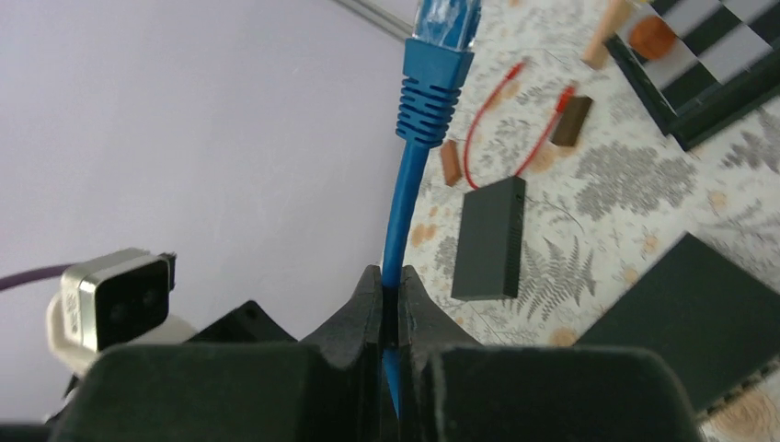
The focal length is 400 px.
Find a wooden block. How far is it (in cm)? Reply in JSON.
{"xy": [572, 119], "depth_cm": 47.3}
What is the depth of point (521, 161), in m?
0.550
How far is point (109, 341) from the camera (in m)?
0.198
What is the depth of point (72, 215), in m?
0.631
